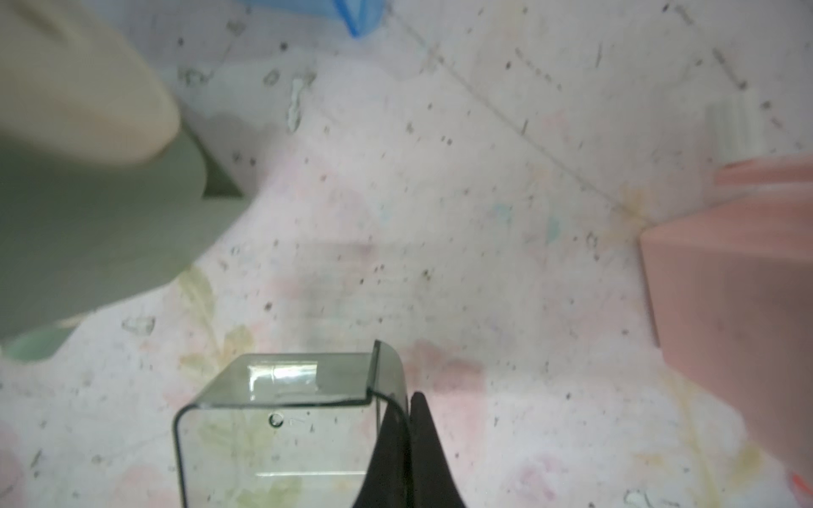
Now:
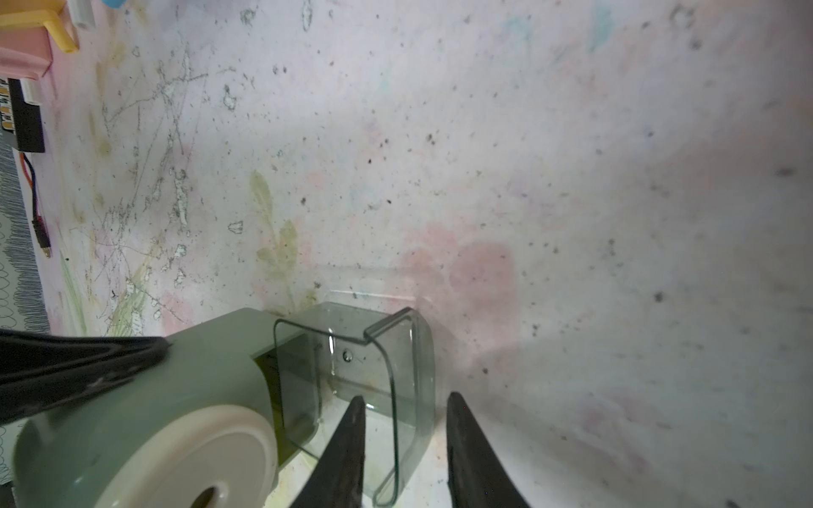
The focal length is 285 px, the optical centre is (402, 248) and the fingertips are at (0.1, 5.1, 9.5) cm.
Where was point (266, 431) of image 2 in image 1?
out of view
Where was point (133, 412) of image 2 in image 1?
out of view
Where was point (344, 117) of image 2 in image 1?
[335, 233]
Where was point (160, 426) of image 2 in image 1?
out of view
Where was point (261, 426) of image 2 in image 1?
out of view
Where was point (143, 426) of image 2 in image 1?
out of view
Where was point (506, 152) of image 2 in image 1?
[486, 296]
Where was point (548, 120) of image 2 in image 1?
[516, 281]
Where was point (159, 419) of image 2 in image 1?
out of view
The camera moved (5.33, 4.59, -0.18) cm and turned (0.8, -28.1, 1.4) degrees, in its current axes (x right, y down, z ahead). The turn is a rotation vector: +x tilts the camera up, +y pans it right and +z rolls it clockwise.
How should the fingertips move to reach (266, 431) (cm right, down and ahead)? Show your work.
Same point in image 1: out of view, so can't triangulate
Depth by eye ~ 10.4 cm
Right of the camera ~ -5.0 cm
Down from the camera ~ 6.2 cm
Offset = (right, down, depth) - fingertips = (-5.0, 6.2, 10.4) - (0.1, 5.1, 9.5) = (-5.1, 1.1, 0.9) cm
Is that point where the fingertips would close? no
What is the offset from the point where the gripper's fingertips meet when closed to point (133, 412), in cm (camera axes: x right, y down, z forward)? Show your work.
Same point in image 1: out of view, so can't triangulate
Depth by eye ~ 8.5 cm
Right of the camera ~ -8.1 cm
Down from the camera ~ 4.6 cm
Offset = (right, down, depth) - fingertips = (-8.1, 4.6, 8.5) - (0.1, 5.1, 9.5) = (-8.2, -0.5, -1.0) cm
Is that point where the fingertips would close? no
